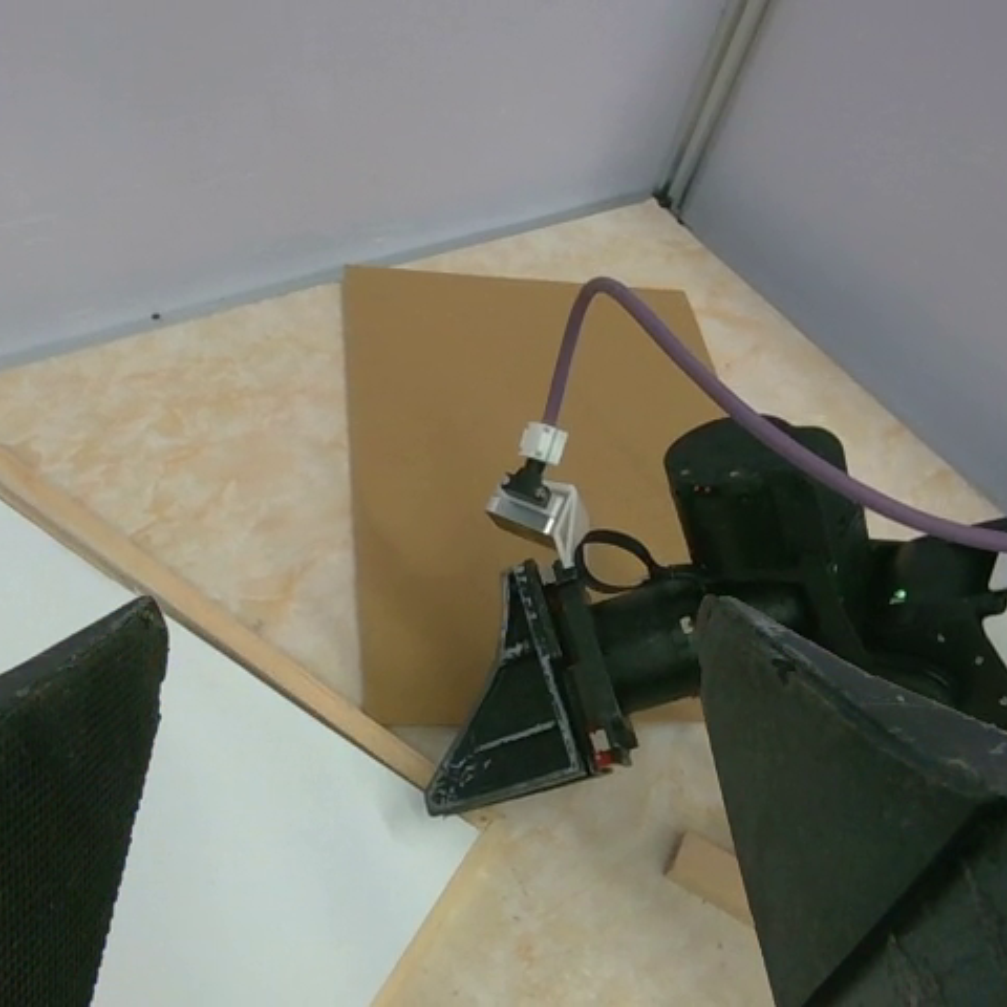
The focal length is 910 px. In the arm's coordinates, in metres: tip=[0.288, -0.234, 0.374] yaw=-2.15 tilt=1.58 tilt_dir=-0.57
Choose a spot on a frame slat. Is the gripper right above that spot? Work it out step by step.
Frame slat: at (194, 607)
Where the gripper would land: below the image
Gap right in the image ≈ -0.093 m
Gap up in the image ≈ 0.222 m
Image right, in the arm's axes = (cos(yaw), sin(yaw)) = (cos(-2.15), sin(-2.15)) = (-0.547, -0.837)
Image up, in the arm's axes = (-sin(yaw), cos(yaw)) = (0.837, -0.547)
Move = gap right · image right + gap up · image up = -0.093 · (-0.547, -0.837) + 0.222 · (0.837, -0.547) = (0.237, -0.044) m
New position = tip + move = (0.288, -0.234) + (0.237, -0.044) = (0.525, -0.278) m
Distance to move = √(0.237² + (-0.044)²) = 0.241 m
Lined up (within 0.02 m)? 0.241 ≥ 0.02, so no
